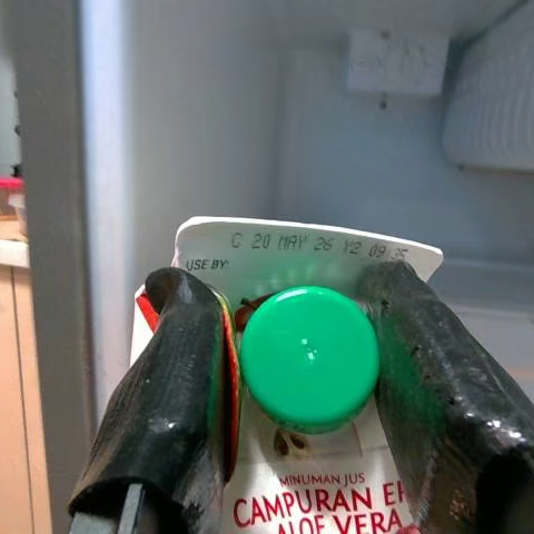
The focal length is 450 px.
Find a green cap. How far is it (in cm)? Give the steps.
Location: (310, 357)
Endpoints: (299, 286), (319, 430)
Size in pixels = √((319 - 299)² + (430 - 286)²) = 145 px
Real size ≈ 2.7 cm
Distance = focal length × real size / size in pixels = 450 × 2.7 / 145 = 8.4 cm
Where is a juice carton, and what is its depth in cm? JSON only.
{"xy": [319, 446], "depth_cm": 9.1}
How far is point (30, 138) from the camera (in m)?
0.134
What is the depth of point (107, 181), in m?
0.139
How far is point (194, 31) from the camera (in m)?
0.185
